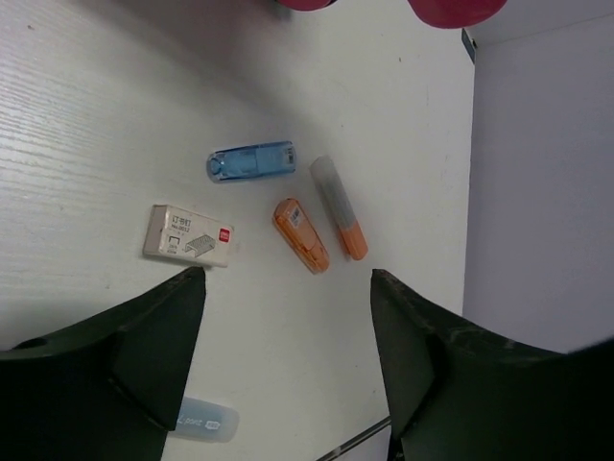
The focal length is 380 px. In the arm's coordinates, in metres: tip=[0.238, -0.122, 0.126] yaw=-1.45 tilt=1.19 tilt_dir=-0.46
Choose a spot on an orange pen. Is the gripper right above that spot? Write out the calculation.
Orange pen: at (300, 234)
Going straight down, the gripper lands at: (128, 263)
Error right in the image ≈ 0.144 m
Error up in the image ≈ 0.017 m
Image right, in the arm's axes = (cos(yaw), sin(yaw)) = (cos(-1.45), sin(-1.45)) = (0.121, -0.993)
Image up, in the arm's axes = (-sin(yaw), cos(yaw)) = (0.993, 0.121)
Move = error right × image right + error up × image up = 0.144 × (0.121, -0.993) + 0.017 × (0.993, 0.121) = (0.034, -0.141) m
Goal = tip + move = (0.238, -0.122) + (0.034, -0.141) = (0.272, -0.263) m
Length of the move = √(0.034² + (-0.141)²) = 0.145 m
Lined up (within 0.02 m)? 0.145 ≥ 0.02, so no
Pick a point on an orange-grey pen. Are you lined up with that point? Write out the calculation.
Orange-grey pen: at (339, 207)
Going straight down, the gripper lands at: (128, 263)
Error right in the image ≈ 0.205 m
Error up in the image ≈ 0.044 m
Image right, in the arm's axes = (cos(yaw), sin(yaw)) = (cos(-1.45), sin(-1.45)) = (0.121, -0.993)
Image up, in the arm's axes = (-sin(yaw), cos(yaw)) = (0.993, 0.121)
Move = error right × image right + error up × image up = 0.205 × (0.121, -0.993) + 0.044 × (0.993, 0.121) = (0.068, -0.198) m
Goal = tip + move = (0.238, -0.122) + (0.068, -0.198) = (0.306, -0.320) m
Length of the move = √(0.068² + (-0.198)²) = 0.209 m
Lined up (within 0.02 m)? 0.209 ≥ 0.02, so no
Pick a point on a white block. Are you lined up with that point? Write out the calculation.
White block: at (189, 235)
Going straight down, the gripper lands at: (128, 263)
Error right in the image ≈ 0.029 m
Error up in the image ≈ 0.016 m
Image right, in the arm's axes = (cos(yaw), sin(yaw)) = (cos(-1.45), sin(-1.45)) = (0.121, -0.993)
Image up, in the arm's axes = (-sin(yaw), cos(yaw)) = (0.993, 0.121)
Move = error right × image right + error up × image up = 0.029 × (0.121, -0.993) + 0.016 × (0.993, 0.121) = (0.019, -0.027) m
Goal = tip + move = (0.238, -0.122) + (0.019, -0.027) = (0.257, -0.149) m
Length of the move = √(0.019² + (-0.027)²) = 0.033 m
Lined up (within 0.02 m)? 0.033 ≥ 0.02, so no
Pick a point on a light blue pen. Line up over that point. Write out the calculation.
Light blue pen: at (203, 420)
Going straight down, the gripper lands at: (128, 263)
Error right in the image ≈ 0.047 m
Error up in the image ≈ -0.106 m
Image right, in the arm's axes = (cos(yaw), sin(yaw)) = (cos(-1.45), sin(-1.45)) = (0.121, -0.993)
Image up, in the arm's axes = (-sin(yaw), cos(yaw)) = (0.993, 0.121)
Move = error right × image right + error up × image up = 0.047 × (0.121, -0.993) + (-0.106) × (0.993, 0.121) = (-0.100, -0.059) m
Goal = tip + move = (0.238, -0.122) + (-0.100, -0.059) = (0.138, -0.181) m
Length of the move = √((-0.100)² + (-0.059)²) = 0.116 m
Already lined up (within 0.02 m)? 0.116 ≥ 0.02, so no
